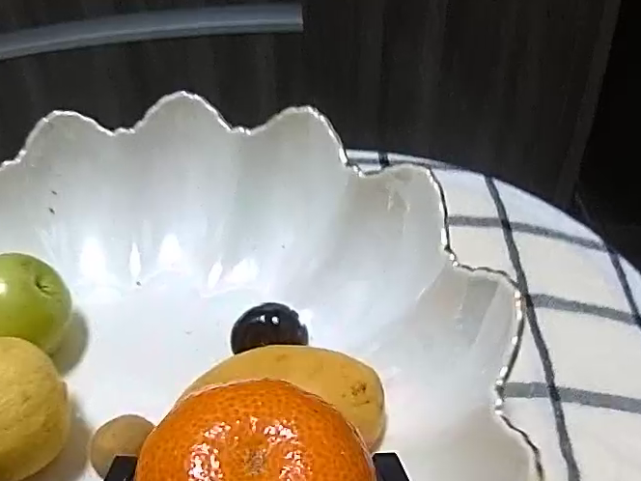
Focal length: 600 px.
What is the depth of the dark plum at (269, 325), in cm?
22.8
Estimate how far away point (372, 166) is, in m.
0.34
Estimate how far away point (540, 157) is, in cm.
78.9
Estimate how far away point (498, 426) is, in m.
0.16
